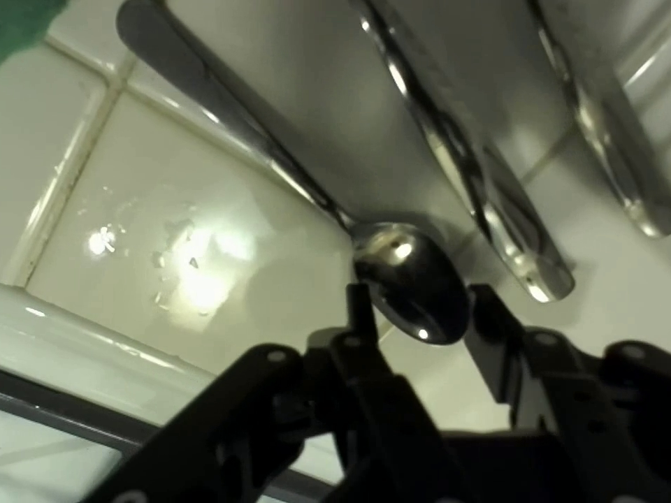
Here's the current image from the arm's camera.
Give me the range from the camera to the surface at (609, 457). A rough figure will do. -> 79 mm.
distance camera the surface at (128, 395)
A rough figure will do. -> 204 mm.
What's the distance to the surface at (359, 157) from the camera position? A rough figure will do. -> 151 mm.
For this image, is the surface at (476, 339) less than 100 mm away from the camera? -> No.
